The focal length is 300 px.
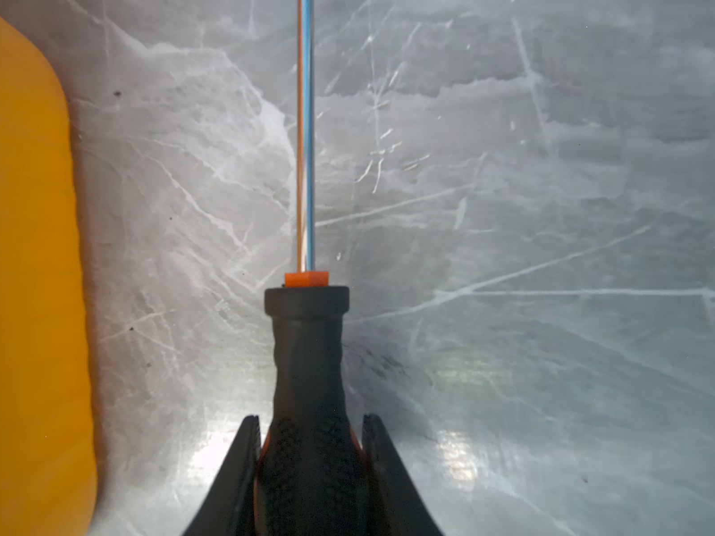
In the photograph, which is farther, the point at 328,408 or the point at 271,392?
the point at 271,392

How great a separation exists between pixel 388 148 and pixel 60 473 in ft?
0.540

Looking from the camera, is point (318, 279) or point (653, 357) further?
point (653, 357)

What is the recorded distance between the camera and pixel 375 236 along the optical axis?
120 mm

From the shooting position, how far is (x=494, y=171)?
120 millimetres

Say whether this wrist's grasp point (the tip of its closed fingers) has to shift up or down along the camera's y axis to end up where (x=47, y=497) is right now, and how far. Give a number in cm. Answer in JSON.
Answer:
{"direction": "down", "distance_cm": 2.4}

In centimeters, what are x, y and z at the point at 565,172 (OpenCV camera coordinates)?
(7.5, -3.3, 12.0)

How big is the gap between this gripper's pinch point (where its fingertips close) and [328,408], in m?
0.024

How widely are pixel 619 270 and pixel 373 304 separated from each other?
8.8 cm

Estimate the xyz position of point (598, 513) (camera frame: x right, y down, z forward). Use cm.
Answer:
(8.5, 8.2, 12.1)

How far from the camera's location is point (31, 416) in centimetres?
8.7

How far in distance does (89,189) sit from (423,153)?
143mm

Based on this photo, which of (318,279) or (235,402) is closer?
(318,279)

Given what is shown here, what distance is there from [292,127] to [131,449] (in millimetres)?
145

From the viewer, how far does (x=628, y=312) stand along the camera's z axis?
120 millimetres

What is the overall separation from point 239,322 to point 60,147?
99mm

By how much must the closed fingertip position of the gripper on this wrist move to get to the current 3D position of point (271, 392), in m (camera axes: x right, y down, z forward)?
(-0.023, -0.001, 0.026)

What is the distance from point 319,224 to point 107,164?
0.319ft

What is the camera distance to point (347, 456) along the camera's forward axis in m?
0.076

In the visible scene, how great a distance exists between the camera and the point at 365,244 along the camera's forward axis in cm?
12.1

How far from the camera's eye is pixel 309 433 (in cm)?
7.3

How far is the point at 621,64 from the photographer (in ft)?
0.390

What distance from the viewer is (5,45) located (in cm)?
8.9

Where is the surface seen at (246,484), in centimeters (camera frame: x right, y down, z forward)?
(-2.4, 4.4, 6.4)

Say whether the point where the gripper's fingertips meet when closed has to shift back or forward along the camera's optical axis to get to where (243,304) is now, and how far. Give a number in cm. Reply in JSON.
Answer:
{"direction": "forward", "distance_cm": 2.6}
